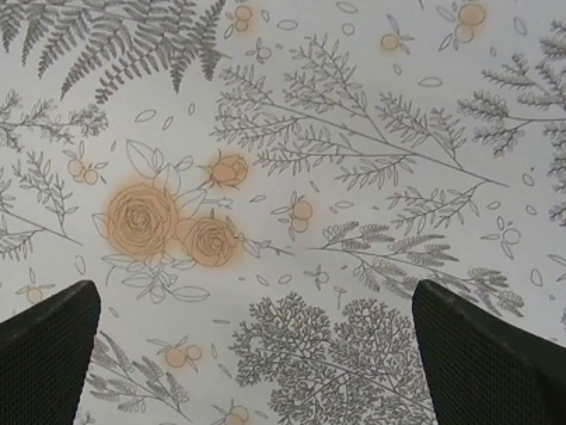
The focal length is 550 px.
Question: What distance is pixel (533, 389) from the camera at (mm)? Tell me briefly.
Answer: Around 85 mm.

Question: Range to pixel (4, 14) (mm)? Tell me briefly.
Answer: Estimated at 308 mm.

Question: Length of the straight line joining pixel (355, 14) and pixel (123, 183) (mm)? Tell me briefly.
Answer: Estimated: 152 mm.

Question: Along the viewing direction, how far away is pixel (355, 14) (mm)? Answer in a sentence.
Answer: It's roughly 288 mm from the lens.

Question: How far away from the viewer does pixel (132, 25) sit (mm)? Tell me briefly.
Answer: Somewhere near 300 mm.

